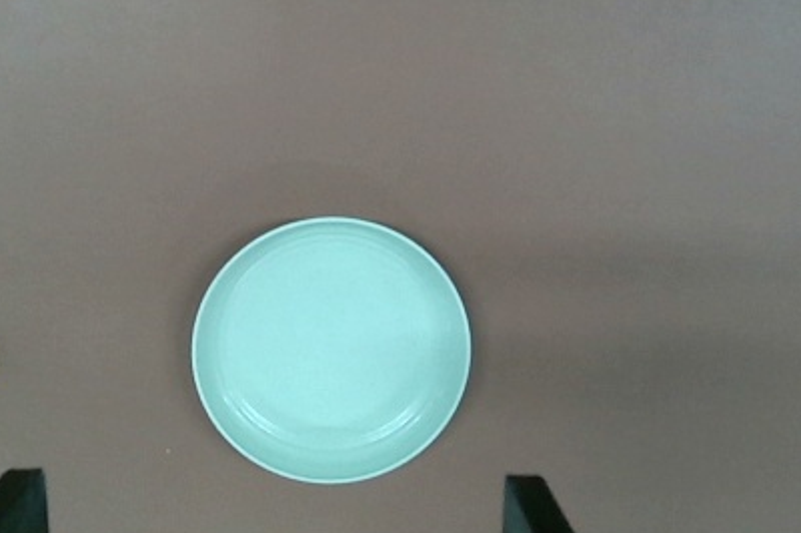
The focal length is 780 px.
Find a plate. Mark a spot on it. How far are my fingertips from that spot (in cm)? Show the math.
Where the fingertips would meet: pixel (282, 491), depth ~ 16.4 cm
Plate: pixel (331, 351), depth ~ 57.1 cm
Forward = object depth - fingertip depth = 57.1 - 16.4 = 40.7 cm
Right of the fingertips ~ 1.0 cm
Down from the fingertips ~ 4.5 cm
Total distance = sqrt(forward**2 + right**2 + down**2) = sqrt(40.7**2 + 1.0**2 + 4.5**2) = 41.0 cm
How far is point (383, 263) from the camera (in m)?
0.559
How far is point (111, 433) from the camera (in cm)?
58.5
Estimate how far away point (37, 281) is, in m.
0.564
